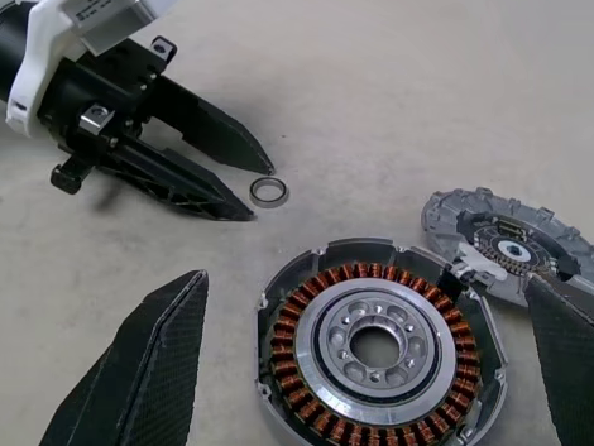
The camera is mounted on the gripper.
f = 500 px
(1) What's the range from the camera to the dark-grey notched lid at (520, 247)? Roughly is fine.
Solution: 0.23 m
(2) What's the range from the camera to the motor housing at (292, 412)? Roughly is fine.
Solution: 0.17 m
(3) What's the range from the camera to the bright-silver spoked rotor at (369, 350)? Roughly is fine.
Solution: 0.19 m
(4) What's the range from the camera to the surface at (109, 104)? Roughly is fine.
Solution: 0.22 m
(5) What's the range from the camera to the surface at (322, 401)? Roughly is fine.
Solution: 0.17 m
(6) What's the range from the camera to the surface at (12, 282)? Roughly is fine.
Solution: 0.22 m
